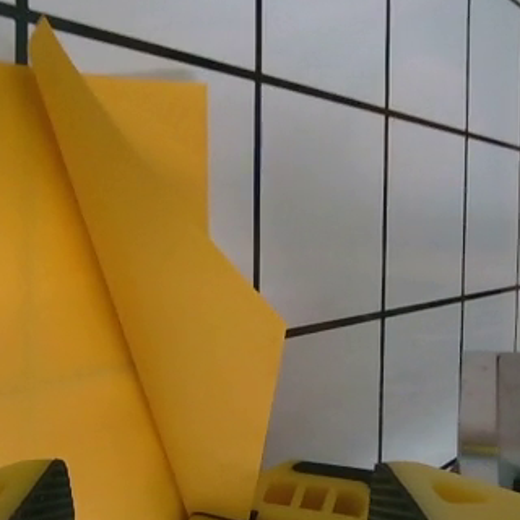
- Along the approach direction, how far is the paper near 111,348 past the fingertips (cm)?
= 9.4
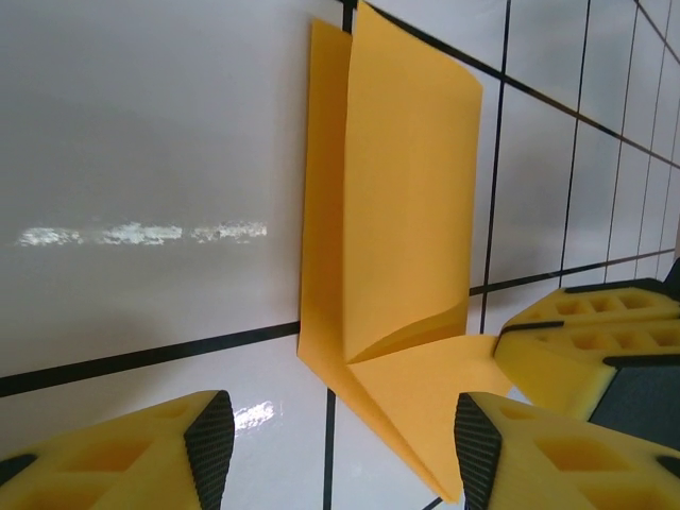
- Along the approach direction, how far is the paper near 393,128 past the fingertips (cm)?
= 7.6
